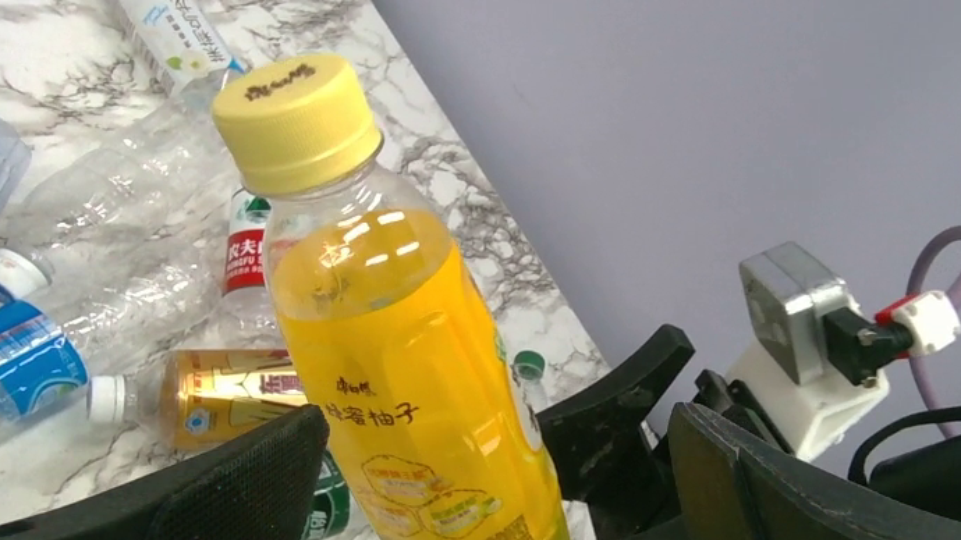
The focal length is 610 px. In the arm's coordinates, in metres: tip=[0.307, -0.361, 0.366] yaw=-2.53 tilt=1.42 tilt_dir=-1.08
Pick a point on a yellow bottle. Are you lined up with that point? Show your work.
Yellow bottle: at (399, 355)
Going straight down, the gripper lands at: (407, 461)
Offset right in the image ~ -0.019 m
Offset up in the image ~ 0.018 m
Image right, in the arm's axes = (cos(yaw), sin(yaw)) = (cos(-2.53), sin(-2.53)) = (-0.819, -0.574)
Image up, in the arm's axes = (-sin(yaw), cos(yaw)) = (0.574, -0.819)
Move = offset right * image right + offset up * image up = -0.019 * (-0.819, -0.574) + 0.018 * (0.574, -0.819) = (0.026, -0.004) m
Target = tip + move = (0.307, -0.361) + (0.026, -0.004) = (0.333, -0.365) m
Length of the move = sqrt(0.026**2 + (-0.004)**2) = 0.026 m
Lined up (within 0.02 m)? 0.026 >= 0.02, so no
